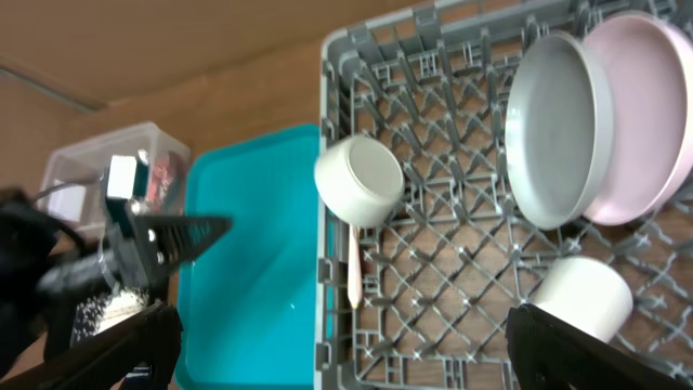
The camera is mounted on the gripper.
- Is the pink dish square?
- No, the pink dish is round.
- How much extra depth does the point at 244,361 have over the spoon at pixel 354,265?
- Approx. 0.076 meters.
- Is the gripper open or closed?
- The gripper is open, with its two dark fingers wide apart at the bottom of the view.
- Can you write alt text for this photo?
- A gripper's view of a gray dish rack holding cups and plates, beside a turquoise tray on a brown surface.
